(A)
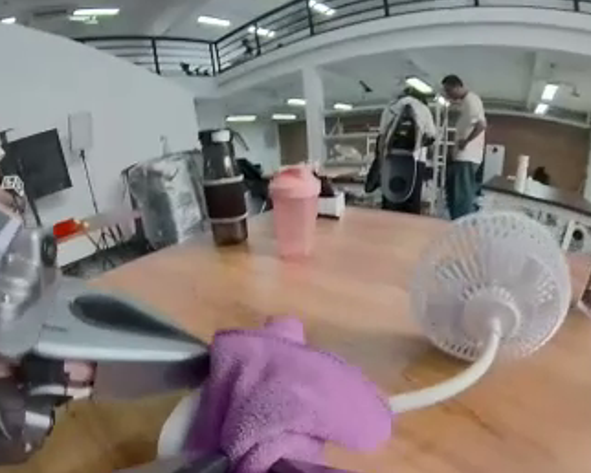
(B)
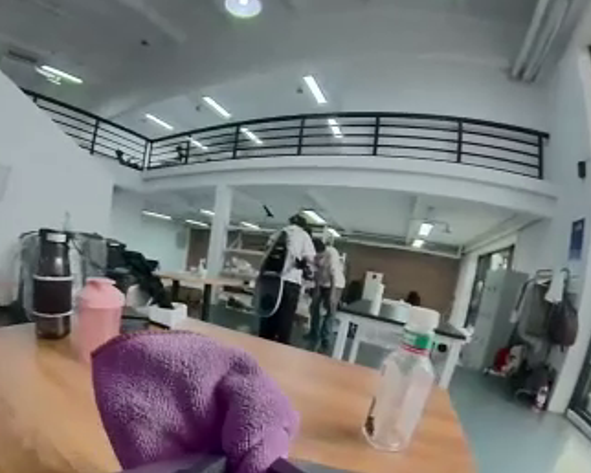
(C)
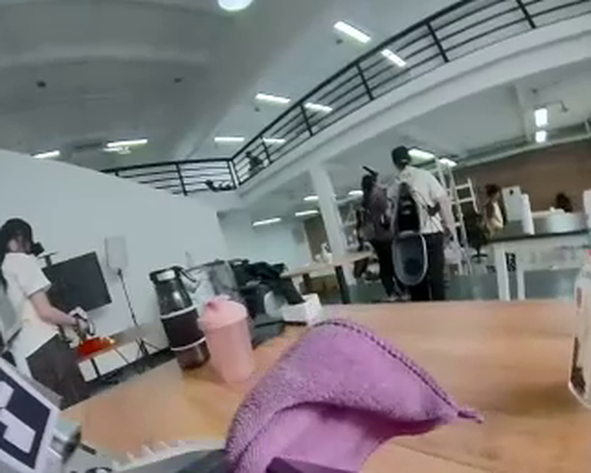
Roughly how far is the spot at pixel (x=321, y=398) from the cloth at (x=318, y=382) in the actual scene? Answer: 0.7 centimetres
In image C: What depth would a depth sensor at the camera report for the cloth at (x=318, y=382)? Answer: 9.8 centimetres
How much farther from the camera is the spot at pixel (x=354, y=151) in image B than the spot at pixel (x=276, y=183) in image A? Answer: 396.9 centimetres
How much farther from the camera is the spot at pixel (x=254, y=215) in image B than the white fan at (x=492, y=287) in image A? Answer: 549.4 centimetres
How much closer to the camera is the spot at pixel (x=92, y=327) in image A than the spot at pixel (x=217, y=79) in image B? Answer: 491.2 centimetres
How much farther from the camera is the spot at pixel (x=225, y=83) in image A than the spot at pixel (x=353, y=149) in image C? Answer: 72.7 centimetres
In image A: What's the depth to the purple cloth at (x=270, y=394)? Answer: 9.5 centimetres
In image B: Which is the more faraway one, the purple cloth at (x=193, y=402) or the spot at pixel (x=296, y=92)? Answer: The spot at pixel (x=296, y=92)
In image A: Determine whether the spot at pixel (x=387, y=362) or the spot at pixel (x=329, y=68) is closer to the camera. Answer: The spot at pixel (x=387, y=362)
